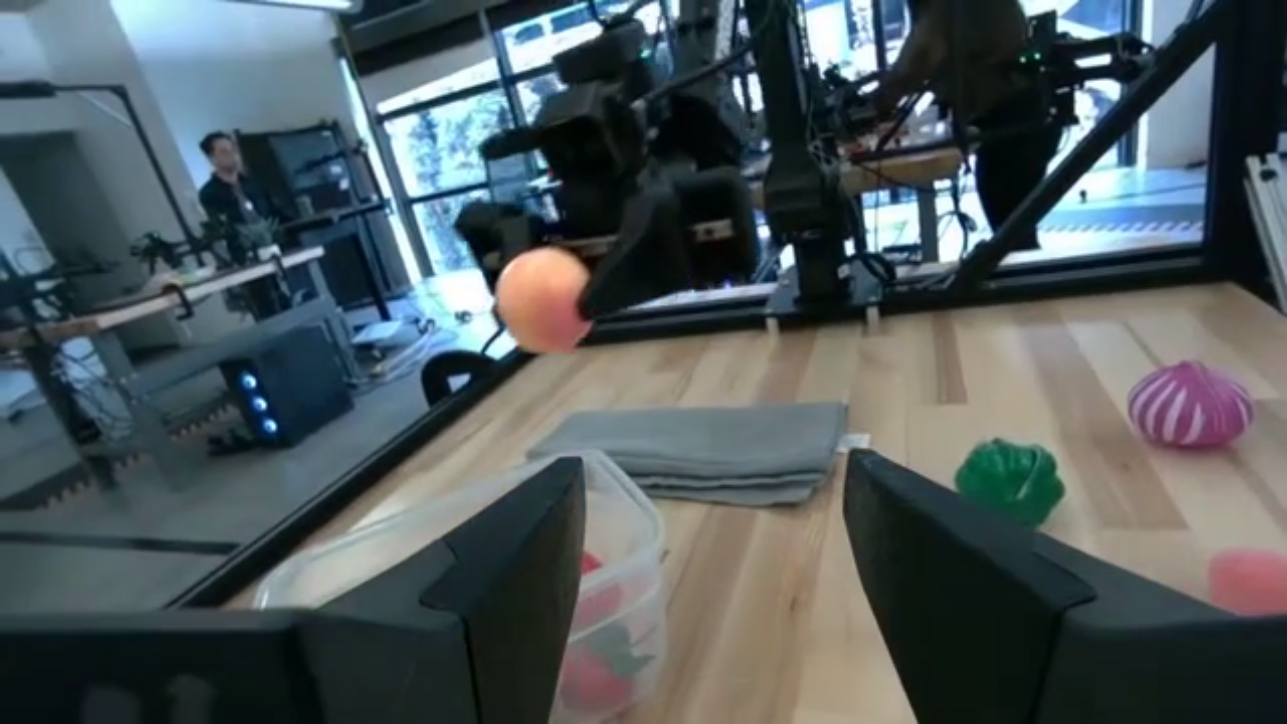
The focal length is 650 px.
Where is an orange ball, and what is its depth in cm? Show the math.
Pixel: (543, 280)
Opposite edges: (543, 248), (543, 352)
Size in the image = 352 − 248 = 104 px
Physical size ≈ 5.3 cm
Depth = focal length × physical size / size in the image = 650 × 5.3 / 104 = 33.1 cm
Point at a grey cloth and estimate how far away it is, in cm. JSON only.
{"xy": [739, 455], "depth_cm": 47.1}
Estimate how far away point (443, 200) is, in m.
4.66
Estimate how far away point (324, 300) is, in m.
3.60
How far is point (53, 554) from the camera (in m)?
2.62
